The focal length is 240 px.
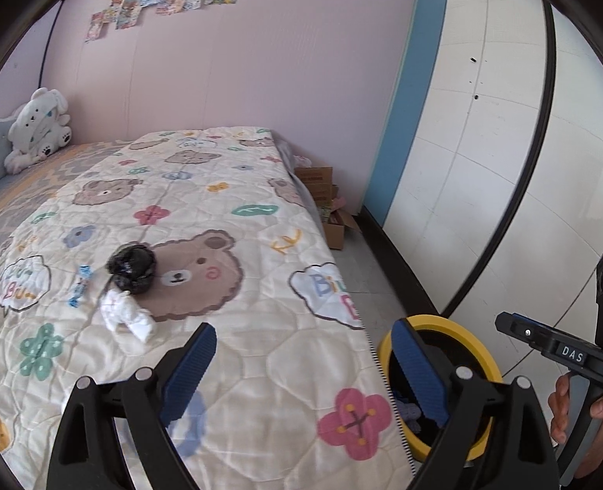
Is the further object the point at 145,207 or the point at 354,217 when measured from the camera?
the point at 354,217

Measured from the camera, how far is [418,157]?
1144mm

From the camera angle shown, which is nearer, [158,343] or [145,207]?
[158,343]

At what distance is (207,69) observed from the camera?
1.138 meters

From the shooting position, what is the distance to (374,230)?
158.2cm

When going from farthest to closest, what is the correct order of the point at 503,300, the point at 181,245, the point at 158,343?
the point at 503,300, the point at 181,245, the point at 158,343

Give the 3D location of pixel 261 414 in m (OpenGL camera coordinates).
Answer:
(-0.038, -0.156, -0.180)

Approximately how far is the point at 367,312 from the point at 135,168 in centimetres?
121.5

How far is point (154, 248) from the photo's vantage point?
1.162 ft

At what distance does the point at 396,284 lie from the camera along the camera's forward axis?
1.268 metres

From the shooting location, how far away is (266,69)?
3.960 ft

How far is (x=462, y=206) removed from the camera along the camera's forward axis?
839 millimetres

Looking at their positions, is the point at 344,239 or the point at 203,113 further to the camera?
the point at 344,239

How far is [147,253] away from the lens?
11.13 inches

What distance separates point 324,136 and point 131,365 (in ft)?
5.317

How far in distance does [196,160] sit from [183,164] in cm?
7.4

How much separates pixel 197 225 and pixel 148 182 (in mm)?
336

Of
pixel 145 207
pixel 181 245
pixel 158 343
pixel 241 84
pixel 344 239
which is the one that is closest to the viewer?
pixel 158 343

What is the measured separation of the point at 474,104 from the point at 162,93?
1.776m

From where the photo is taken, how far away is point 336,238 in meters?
1.531

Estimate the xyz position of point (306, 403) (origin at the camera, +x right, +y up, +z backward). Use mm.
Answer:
(5, -157, -201)

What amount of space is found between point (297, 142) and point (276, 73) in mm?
513

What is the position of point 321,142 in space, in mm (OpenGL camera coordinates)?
(137, 702, -1536)
